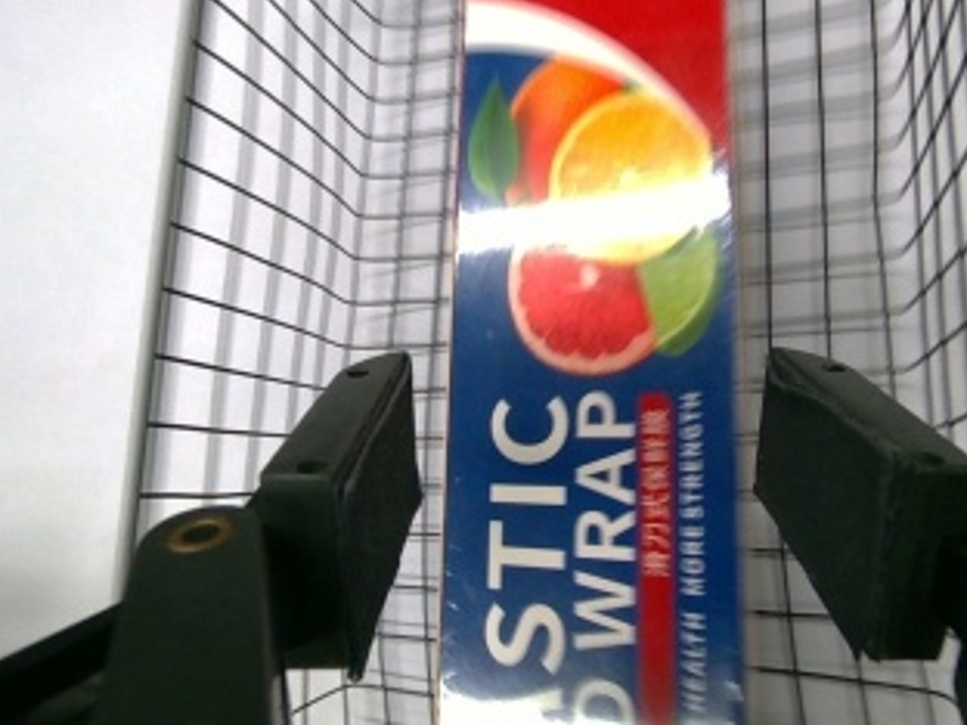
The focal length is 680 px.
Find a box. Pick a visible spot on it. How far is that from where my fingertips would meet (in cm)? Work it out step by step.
Where the fingertips would meet: at (585, 392), depth ≈ 11.2 cm
Box: at (590, 447), depth ≈ 11.2 cm
Forward = object depth - fingertip depth = 11.2 - 11.2 = 0.0 cm
Right of the fingertips ≈ 0.1 cm
Down from the fingertips ≈ 0.9 cm
Distance = sqrt(forward^2 + right^2 + down^2) = sqrt(0.0^2 + 0.1^2 + 0.9^2) = 0.9 cm
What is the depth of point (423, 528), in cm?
18.2
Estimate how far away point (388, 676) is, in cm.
17.8
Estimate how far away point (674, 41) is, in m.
0.12
